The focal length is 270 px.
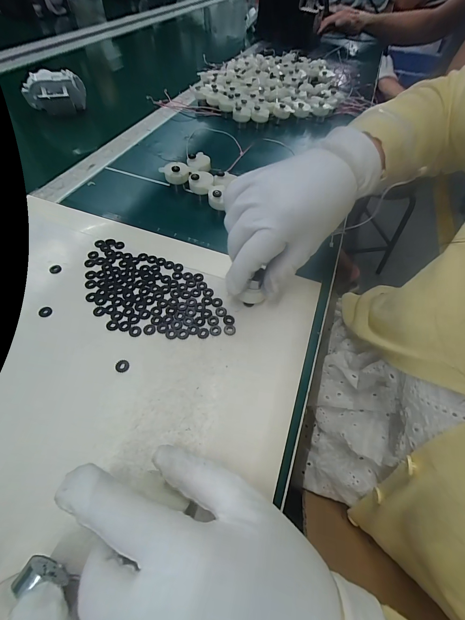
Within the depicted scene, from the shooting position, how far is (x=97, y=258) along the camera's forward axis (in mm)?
288

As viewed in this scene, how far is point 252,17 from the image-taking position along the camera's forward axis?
0.83 metres

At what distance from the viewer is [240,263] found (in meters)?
0.23

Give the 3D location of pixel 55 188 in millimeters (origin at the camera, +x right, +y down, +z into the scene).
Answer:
(-235, -161, 354)

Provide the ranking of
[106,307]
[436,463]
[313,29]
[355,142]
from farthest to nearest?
[313,29] > [106,307] > [355,142] > [436,463]

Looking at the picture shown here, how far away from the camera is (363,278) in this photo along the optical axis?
1.31 metres

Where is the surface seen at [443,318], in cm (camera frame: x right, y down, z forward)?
(14.1, 0.6, 17.8)

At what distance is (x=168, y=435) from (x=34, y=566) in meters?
0.09

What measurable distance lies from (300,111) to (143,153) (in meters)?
0.30

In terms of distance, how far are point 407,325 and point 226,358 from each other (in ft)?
0.48

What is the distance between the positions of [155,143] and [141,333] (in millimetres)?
356

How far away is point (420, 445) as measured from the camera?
0.18 m

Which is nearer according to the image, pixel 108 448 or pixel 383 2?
pixel 108 448

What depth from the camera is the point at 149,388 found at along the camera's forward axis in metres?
0.21

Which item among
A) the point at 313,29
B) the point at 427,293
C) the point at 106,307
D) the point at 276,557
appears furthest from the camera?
the point at 313,29

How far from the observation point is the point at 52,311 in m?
0.25

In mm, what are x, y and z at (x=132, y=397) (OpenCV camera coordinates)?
(-78, 68, 210)

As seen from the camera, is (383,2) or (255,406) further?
(383,2)

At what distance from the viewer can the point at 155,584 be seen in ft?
0.38

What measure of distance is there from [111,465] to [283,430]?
0.401 ft

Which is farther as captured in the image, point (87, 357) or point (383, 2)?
point (383, 2)

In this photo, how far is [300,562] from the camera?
13.0 centimetres

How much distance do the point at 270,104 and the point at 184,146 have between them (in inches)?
7.20
